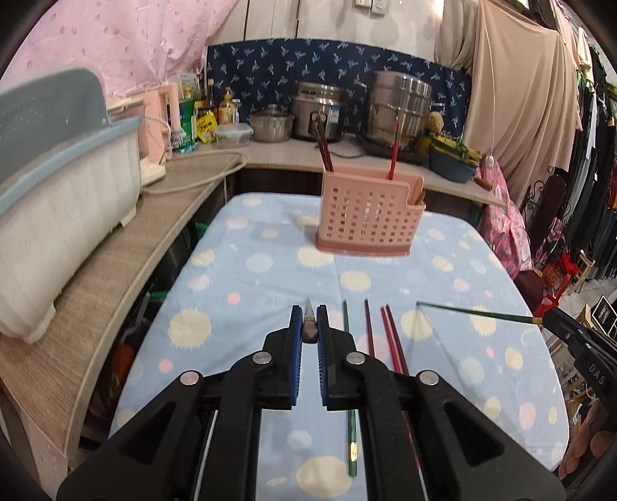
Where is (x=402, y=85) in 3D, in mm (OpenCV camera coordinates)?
(352, -619, 686)

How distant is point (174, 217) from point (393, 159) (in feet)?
1.322

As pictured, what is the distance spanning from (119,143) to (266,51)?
105.8 cm

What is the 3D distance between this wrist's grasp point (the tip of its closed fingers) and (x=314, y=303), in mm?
206

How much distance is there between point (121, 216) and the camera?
308 mm

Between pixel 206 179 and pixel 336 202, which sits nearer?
pixel 336 202

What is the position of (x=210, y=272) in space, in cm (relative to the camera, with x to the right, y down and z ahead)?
(-16.0, 3.6, 36.1)

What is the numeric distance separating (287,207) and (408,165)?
60.6cm

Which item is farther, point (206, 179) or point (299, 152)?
point (299, 152)

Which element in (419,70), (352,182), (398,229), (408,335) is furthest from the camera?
(419,70)

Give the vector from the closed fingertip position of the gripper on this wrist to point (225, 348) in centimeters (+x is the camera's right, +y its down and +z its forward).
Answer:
(-10.4, 8.7, 13.2)

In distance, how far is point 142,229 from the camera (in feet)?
1.080

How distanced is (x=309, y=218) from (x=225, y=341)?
1.052 ft

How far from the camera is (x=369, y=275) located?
38.5 centimetres

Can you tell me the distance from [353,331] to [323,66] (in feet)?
3.948

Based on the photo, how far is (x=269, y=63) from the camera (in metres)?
0.921

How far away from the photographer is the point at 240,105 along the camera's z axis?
1.095m

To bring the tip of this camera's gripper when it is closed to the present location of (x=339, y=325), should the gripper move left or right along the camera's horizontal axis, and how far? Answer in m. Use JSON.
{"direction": "right", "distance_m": 0.041}

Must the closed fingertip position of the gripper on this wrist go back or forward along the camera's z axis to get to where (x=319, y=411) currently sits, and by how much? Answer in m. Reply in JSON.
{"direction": "forward", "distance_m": 0.082}

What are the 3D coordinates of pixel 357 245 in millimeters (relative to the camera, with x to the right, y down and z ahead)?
(87, -8, 419)

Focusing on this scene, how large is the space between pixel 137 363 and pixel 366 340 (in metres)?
0.305

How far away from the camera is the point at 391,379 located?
0.204 ft

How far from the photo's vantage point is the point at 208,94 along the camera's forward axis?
0.884 m

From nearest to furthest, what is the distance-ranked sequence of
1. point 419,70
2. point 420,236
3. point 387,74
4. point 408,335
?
1. point 408,335
2. point 420,236
3. point 387,74
4. point 419,70

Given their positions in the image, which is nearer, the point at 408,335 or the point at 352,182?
the point at 408,335

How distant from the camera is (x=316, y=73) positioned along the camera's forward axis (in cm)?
95.4

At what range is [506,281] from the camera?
0.392m
